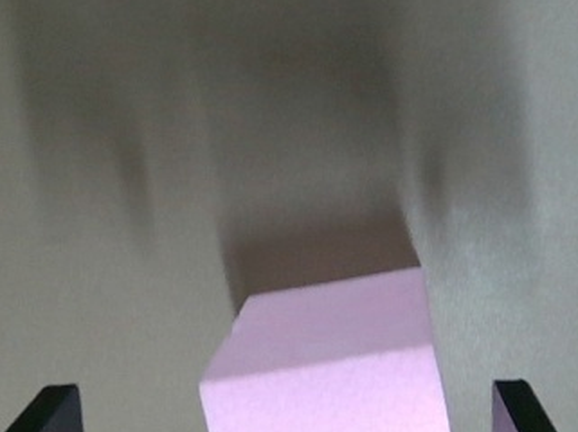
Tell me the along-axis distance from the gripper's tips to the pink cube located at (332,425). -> 7 millimeters
